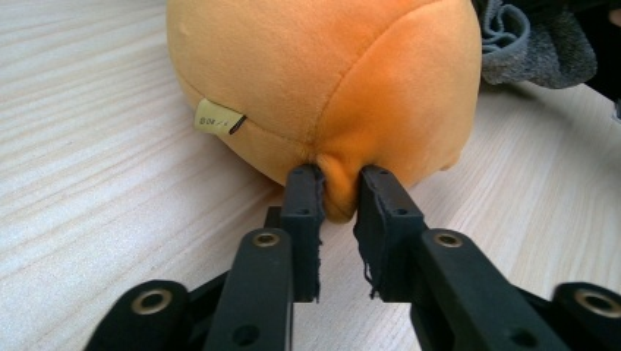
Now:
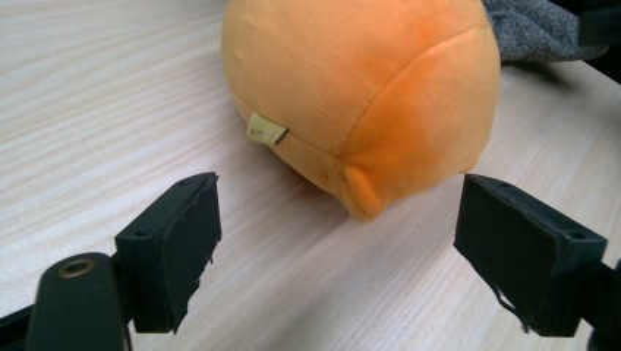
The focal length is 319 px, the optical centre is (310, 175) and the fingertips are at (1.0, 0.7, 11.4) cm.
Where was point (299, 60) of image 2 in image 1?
[255, 28]
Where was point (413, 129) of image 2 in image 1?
[395, 108]
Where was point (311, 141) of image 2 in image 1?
[274, 127]
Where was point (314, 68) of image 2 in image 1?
[273, 35]
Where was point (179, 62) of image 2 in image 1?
[121, 55]
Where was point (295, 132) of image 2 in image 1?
[254, 118]
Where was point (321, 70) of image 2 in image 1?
[282, 38]
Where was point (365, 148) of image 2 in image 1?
[339, 131]
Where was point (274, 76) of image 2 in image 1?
[226, 51]
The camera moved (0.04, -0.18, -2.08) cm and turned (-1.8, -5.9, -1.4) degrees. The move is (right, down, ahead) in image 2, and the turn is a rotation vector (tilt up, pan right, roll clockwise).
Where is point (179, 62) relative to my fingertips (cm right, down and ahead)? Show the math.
Match in image 1: (121, 55)
Lens distortion: small
Corrected for the turn = (121, 55) rotated by (1.8, 5.9, 1.4) degrees = (164, 46)
Parallax in y = 46 − 62 = -16 px
Pixels from centre = 46 − 175 = -129 px
Depth = (focal length × move down − pixels from centre × move ahead) ÷ parallax = (319 × (-0.18) − (-129) × (-2.08)) ÷ (-16) = (-57.42 − 268.32) ÷ (-16) = -325.74 ÷ (-16) = 20.4 cm
Right of the camera = (x − centre x) × depth ÷ focal length = (179 − 310) × 20.4 ÷ 319 = -8.4 cm
Down from the camera = (y − centre y) × depth ÷ focal length = (62 − 175) × 20.4 ÷ 319 = -7.2 cm
Offset = (right, down, depth) − fingertips = (-8.4, -7.2, 20.4) − (1.0, 0.7, 11.4) = (-9.4, -7.9, 9.0) cm
Would closing now pinch that exact spot? no
